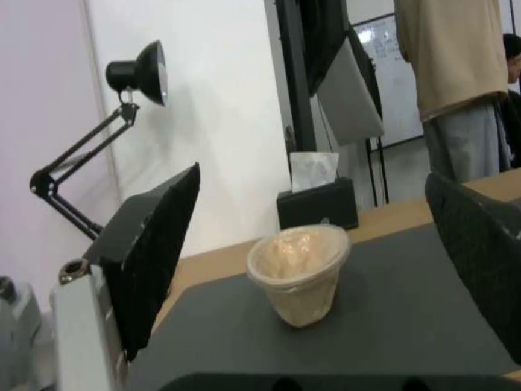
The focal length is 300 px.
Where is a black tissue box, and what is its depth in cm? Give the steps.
Location: (330, 203)
Endpoints: (278, 212), (355, 202)
Span in the image = sqrt((355 - 278)^2 + (212 - 202)^2) = 78 px
Actual span: about 19.3 cm
Distance from the camera = focal length * actual span / span in the image = 300 * 19.3 / 78 = 74.2 cm
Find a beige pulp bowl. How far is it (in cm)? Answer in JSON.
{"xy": [294, 263], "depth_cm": 49.4}
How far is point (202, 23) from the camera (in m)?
0.919
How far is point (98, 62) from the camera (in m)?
0.935
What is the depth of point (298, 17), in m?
1.029
